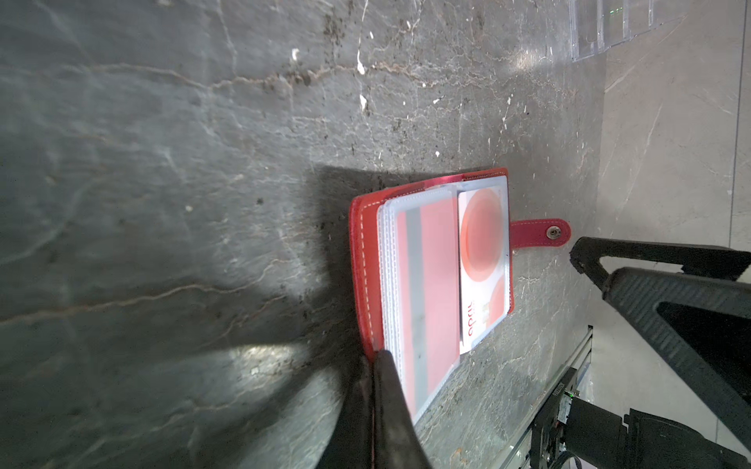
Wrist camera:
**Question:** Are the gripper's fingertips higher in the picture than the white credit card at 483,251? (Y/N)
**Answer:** N.

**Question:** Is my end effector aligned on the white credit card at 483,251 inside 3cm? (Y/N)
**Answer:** N

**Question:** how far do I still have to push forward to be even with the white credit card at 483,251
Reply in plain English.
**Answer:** The white credit card at 483,251 lies ahead of the gripper tips, along the gripper axis, by 68mm.

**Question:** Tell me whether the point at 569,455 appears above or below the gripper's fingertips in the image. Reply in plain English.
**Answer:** The point at 569,455 appears below the gripper's fingertips in the image.

